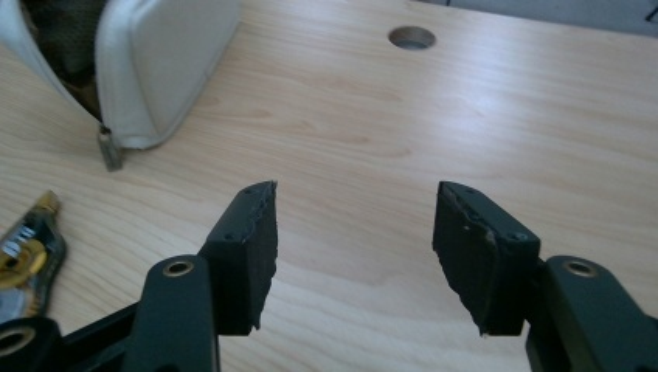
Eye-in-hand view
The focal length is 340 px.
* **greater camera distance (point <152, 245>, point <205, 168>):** point <205, 168>
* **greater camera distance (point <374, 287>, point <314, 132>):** point <314, 132>
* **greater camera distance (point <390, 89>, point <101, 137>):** point <390, 89>
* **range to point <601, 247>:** 20.3 centimetres
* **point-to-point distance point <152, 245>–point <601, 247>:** 27.4 centimetres
